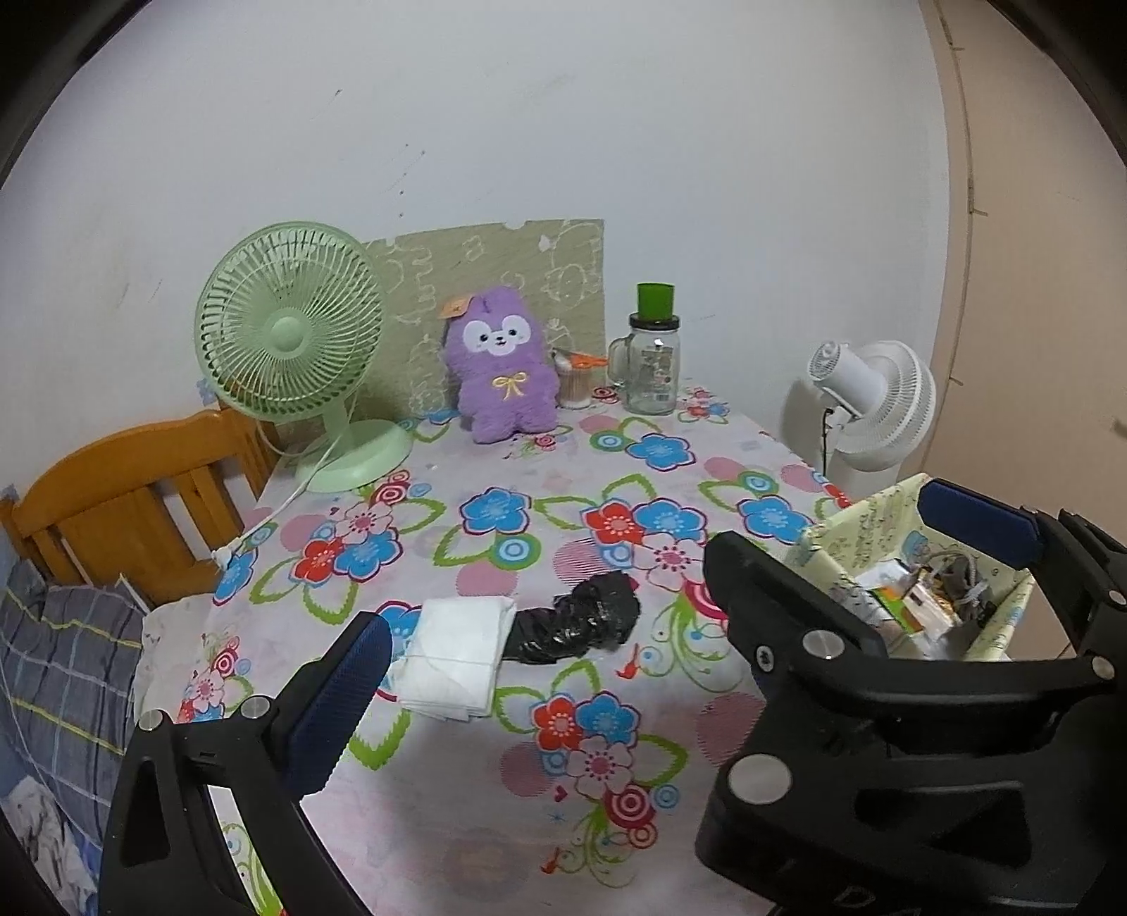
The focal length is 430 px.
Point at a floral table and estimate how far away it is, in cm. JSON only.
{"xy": [493, 796], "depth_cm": 20.8}
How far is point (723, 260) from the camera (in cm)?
65.6
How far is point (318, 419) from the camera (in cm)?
59.9
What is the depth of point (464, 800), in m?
0.205
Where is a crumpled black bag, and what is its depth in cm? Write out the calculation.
Position in the image: (577, 628)
Edges: (562, 595), (577, 657)
Size in pixels = sqrt((577 - 562)**2 + (657 - 595)**2) = 64 px
Physical size ~ 4.5 cm
Distance = focal length * physical size / size in pixels = 430 * 4.5 / 64 = 30.2 cm
